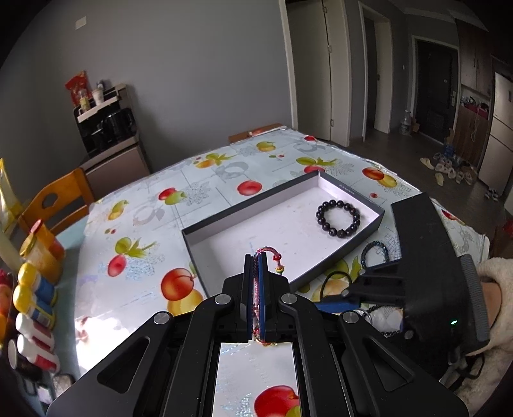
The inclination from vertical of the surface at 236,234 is 89°.
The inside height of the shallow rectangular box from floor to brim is 3.4 centimeters.
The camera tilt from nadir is 50°.
